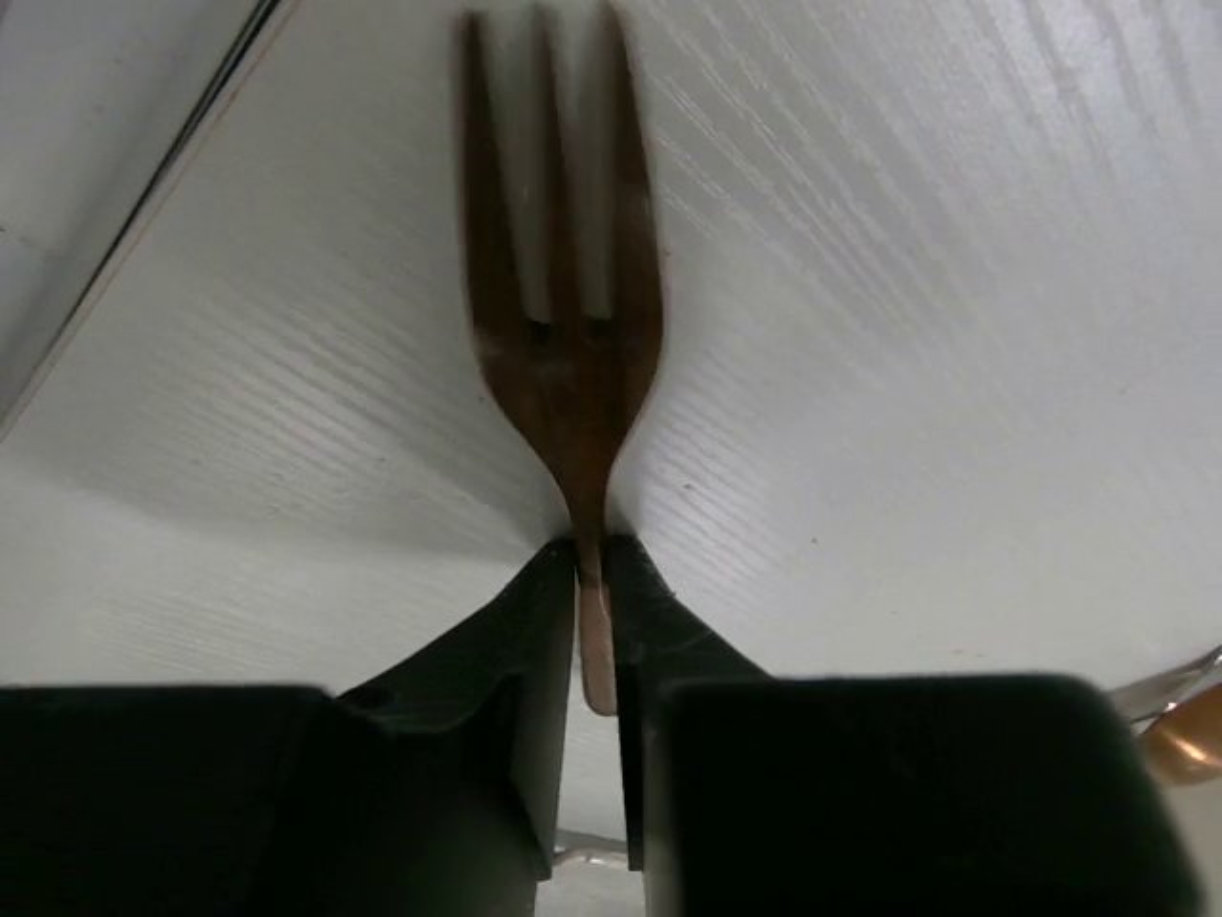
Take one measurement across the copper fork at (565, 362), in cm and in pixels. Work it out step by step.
Real span ≈ 2.4 cm
Opposite edges: (482, 366), (657, 358)
Span in pixels = √((657 − 482)² + (366 − 358)²) = 175 px
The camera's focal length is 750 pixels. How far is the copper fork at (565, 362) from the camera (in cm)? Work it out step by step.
Depth = focal length × real span / span in pixels = 750 × 2.4 / 175 = 10.3 cm
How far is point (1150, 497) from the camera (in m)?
0.139
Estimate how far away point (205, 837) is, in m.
0.030
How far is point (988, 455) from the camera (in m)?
0.127
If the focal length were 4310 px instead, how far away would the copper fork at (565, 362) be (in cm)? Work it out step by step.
Depth = focal length × real span / span in pixels = 4310 × 2.4 / 175 = 59.1 cm
